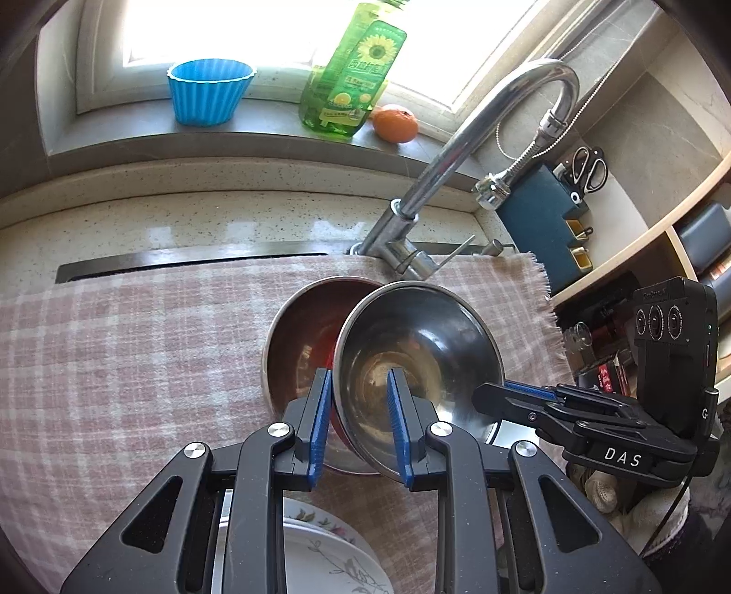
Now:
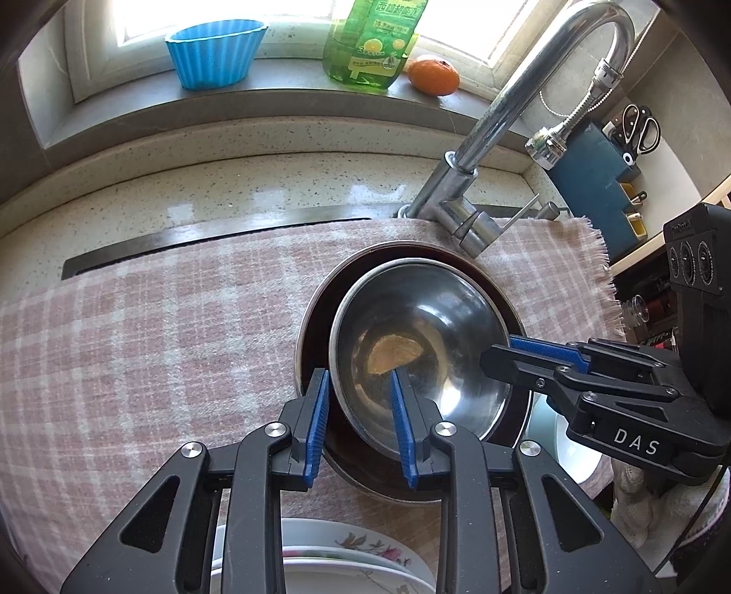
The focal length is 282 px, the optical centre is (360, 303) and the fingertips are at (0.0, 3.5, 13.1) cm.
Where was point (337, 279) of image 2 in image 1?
[295, 304]
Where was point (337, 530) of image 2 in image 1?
[289, 506]
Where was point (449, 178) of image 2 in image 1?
[393, 222]
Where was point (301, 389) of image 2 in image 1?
[269, 391]
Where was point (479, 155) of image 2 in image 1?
[422, 201]
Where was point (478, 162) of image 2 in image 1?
[422, 207]
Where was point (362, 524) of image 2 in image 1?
[312, 503]
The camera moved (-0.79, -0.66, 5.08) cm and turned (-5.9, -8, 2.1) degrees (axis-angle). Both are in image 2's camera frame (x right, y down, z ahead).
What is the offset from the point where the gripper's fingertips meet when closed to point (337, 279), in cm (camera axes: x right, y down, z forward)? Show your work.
Match in image 1: (295, 304)
Lens distortion: small
Without the rotation = (295, 304) rotated by (5.9, 8, -2.1) degrees = (335, 277)
Disparity in x = 335 − 337 = -2 px, too small to triangulate
Depth by eye ≈ 13.6 cm
Right of the camera = (x − centre x) × depth ÷ focal length = (337 − 360) × 13.6 ÷ 282 = -1.1 cm
Down from the camera = (y − centre y) × depth ÷ focal length = (279 − 303) × 13.6 ÷ 282 = -1.2 cm
Offset = (right, down, depth) − fingertips = (-1.1, -1.2, 13.6) − (0.0, 3.5, 13.1) = (-1.1, -4.7, 0.5) cm
Between the fingers? no
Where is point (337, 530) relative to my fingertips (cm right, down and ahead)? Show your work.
Match in image 1: (289, 506)
Lens distortion: too large to triangulate
Depth by eye ≈ 12.8 cm
Right of the camera ≈ -1.4 cm
Down from the camera ≈ 13.6 cm
Offset = (right, down, depth) − fingertips = (-1.4, 13.6, 12.8) − (0.0, 3.5, 13.1) = (-1.4, 10.1, -0.3) cm
Between the fingers? no
